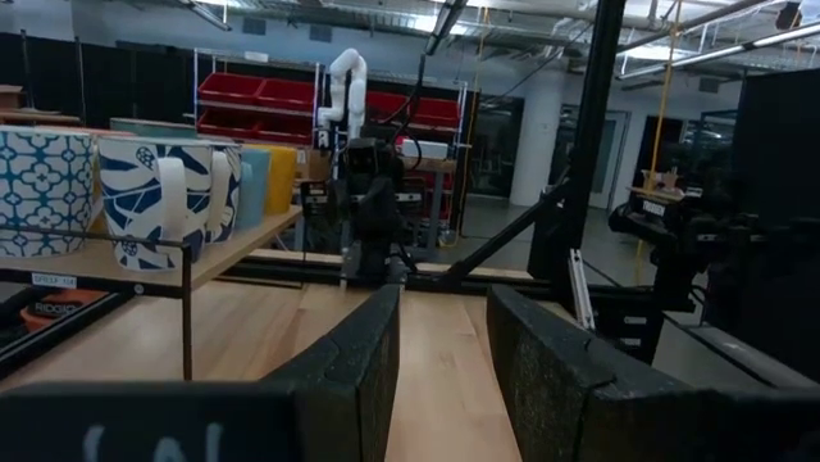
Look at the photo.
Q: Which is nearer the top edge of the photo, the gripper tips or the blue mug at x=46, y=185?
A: The blue mug at x=46, y=185.
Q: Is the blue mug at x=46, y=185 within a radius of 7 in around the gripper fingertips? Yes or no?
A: No.
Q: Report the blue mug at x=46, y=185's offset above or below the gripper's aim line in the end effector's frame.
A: Down by 0.8 in.
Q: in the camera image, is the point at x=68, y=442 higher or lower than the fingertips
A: Lower.
